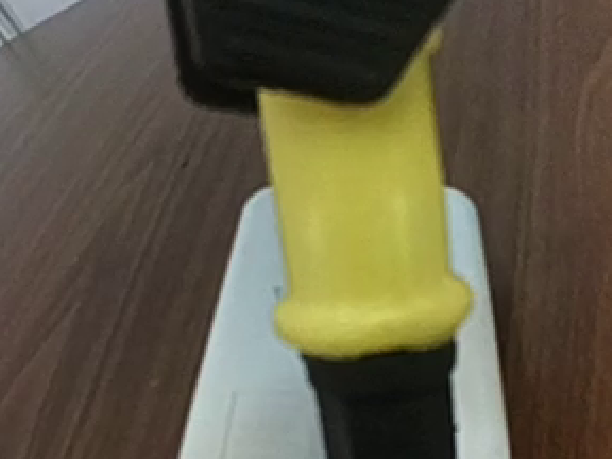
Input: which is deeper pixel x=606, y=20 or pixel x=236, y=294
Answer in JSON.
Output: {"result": "pixel x=606, y=20"}
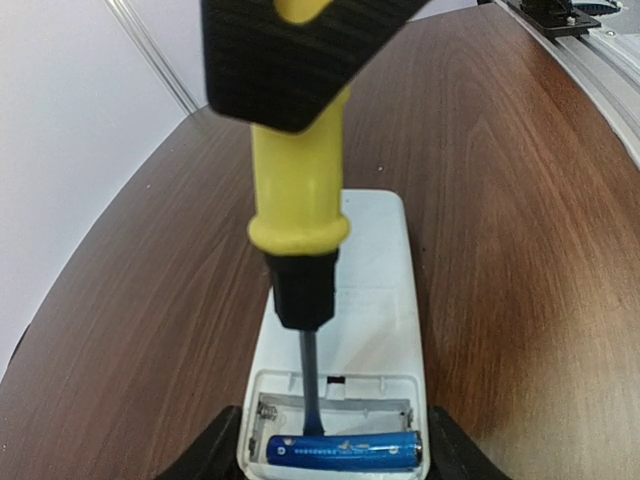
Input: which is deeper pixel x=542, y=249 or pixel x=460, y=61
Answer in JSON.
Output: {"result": "pixel x=460, y=61"}
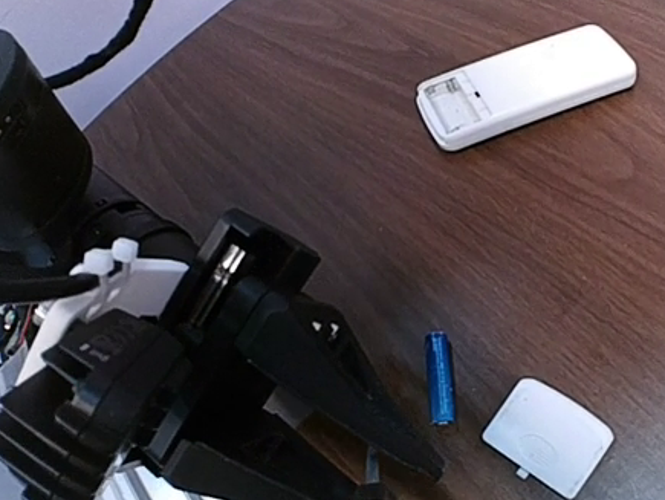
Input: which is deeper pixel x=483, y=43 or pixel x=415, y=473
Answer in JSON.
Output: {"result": "pixel x=483, y=43"}
